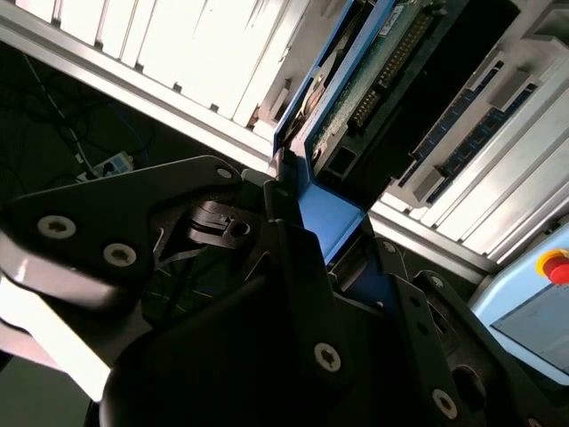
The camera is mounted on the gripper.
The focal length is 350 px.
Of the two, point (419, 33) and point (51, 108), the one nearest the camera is point (419, 33).
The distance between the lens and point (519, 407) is 8.2 centimeters.
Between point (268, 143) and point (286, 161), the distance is 21.5 centimeters.
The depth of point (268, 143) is 36.4 centimeters.
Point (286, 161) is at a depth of 15.5 centimeters.
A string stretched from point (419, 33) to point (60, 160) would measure 144.9 centimeters.
